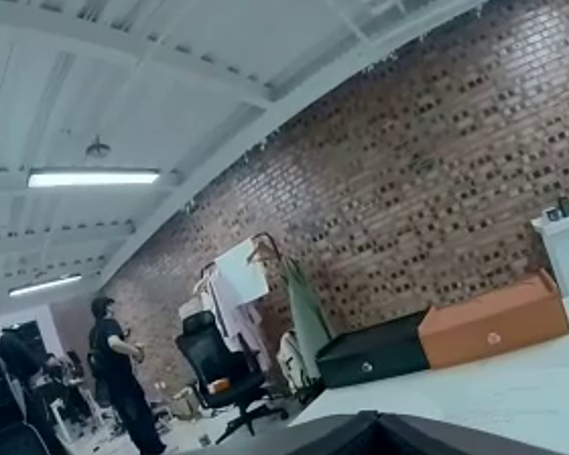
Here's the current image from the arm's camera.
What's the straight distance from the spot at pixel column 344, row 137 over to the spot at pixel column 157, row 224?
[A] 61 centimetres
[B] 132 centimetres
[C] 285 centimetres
C

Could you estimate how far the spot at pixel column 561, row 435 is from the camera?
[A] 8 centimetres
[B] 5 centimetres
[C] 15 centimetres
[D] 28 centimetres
C

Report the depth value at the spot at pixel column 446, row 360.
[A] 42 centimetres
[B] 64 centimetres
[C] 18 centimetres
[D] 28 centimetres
A

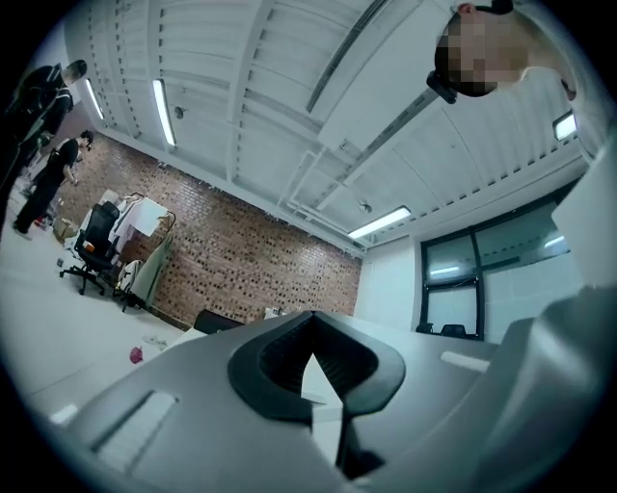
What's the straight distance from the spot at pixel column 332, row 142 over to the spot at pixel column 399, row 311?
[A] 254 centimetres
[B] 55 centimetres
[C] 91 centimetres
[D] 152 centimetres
A

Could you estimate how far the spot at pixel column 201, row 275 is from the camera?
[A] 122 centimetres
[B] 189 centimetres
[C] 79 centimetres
B

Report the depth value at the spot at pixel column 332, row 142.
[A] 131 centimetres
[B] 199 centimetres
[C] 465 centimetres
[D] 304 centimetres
A

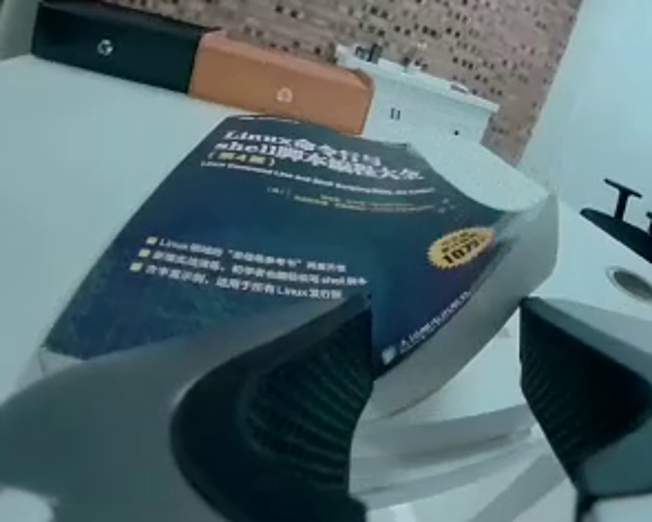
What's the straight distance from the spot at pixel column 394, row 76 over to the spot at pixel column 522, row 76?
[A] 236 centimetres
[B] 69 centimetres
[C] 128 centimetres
C

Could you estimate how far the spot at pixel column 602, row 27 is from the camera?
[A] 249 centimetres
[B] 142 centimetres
B

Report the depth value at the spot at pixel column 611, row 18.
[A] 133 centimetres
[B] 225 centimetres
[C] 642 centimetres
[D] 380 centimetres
A

